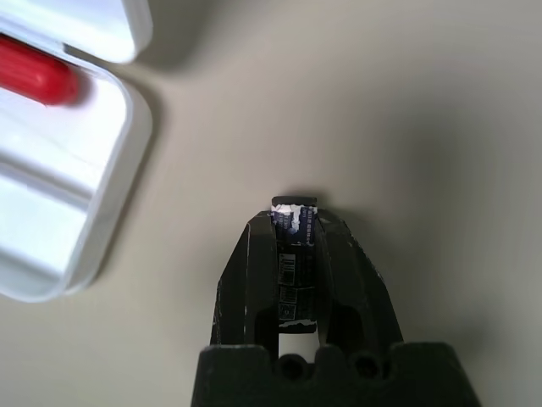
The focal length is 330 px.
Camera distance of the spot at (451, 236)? Roughly 11.8 centimeters
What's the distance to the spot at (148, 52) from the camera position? Roughly 12.4 centimeters
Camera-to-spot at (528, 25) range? Roughly 11.6 centimeters
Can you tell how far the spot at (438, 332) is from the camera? Roughly 11.8 centimeters
